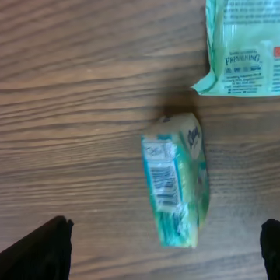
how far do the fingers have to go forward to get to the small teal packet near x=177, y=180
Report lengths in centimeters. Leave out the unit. 4.7
